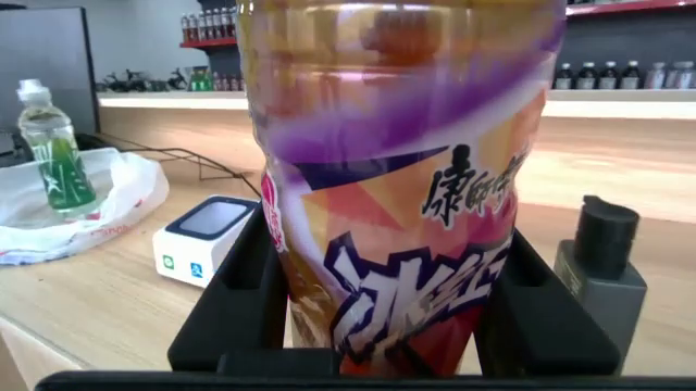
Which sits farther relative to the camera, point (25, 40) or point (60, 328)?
point (25, 40)

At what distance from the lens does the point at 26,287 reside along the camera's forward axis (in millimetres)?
440

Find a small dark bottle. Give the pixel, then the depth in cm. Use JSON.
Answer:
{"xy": [601, 266], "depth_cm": 23.6}

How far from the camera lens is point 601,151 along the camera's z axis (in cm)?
47.8

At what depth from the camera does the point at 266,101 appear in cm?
6.4

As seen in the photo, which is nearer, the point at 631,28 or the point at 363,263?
the point at 363,263

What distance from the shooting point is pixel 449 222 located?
68 mm

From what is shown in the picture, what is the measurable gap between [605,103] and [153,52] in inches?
180.64

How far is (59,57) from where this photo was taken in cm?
82.8

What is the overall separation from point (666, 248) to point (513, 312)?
0.492 m

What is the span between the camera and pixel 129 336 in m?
0.352

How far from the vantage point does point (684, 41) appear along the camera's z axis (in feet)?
4.830

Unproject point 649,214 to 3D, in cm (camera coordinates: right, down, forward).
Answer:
(41.5, 2.5, 48.1)

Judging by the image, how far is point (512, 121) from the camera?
2.42 inches

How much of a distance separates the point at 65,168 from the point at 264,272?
69.8 cm

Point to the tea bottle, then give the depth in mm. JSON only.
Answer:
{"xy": [401, 186], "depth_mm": 63}

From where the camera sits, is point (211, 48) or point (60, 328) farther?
point (211, 48)

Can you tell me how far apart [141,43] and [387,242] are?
189.94 inches

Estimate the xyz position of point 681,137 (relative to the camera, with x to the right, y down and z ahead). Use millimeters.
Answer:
(413, -72, 434)
